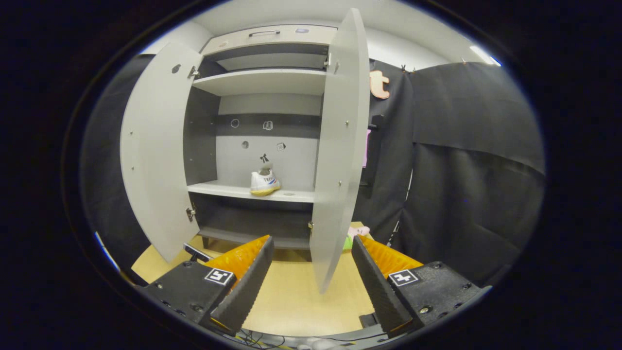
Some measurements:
Operator: Which of the surface at (434, 150) and the surface at (199, 97) is the camera farther from?
Robot: It would be the surface at (434, 150).
Operator: Which of the surface at (206, 232) and the shoe cabinet near (262, 146) is the camera farther from?
Robot: It would be the shoe cabinet near (262, 146).
Operator: Which of the surface at (227, 109) and the surface at (361, 228) is the camera farther from?
Robot: It would be the surface at (361, 228).
Operator: Which of the surface at (284, 177) and the surface at (312, 89) is the camera farther from?
Robot: It would be the surface at (284, 177).
Operator: How far is the surface at (434, 150) away from the shoe cabinet near (262, 146) in cm?
Robot: I get 103.7 centimetres.
